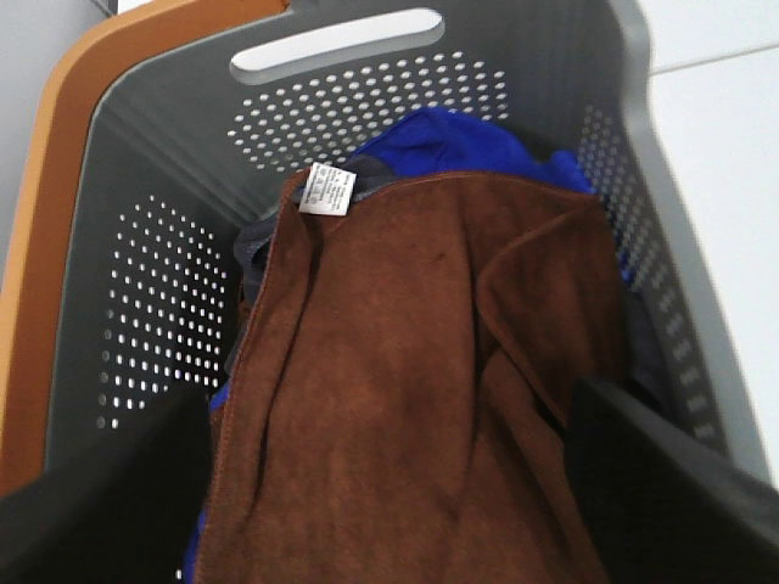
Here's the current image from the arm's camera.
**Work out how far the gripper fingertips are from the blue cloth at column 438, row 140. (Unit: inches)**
11 in

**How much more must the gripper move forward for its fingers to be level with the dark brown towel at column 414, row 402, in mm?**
128 mm

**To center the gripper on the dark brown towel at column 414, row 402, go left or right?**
Right

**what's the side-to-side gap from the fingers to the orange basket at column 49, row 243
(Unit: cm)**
15 cm to the left

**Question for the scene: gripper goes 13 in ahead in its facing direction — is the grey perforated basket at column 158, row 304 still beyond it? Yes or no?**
No

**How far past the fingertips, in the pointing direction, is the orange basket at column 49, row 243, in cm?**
15 cm

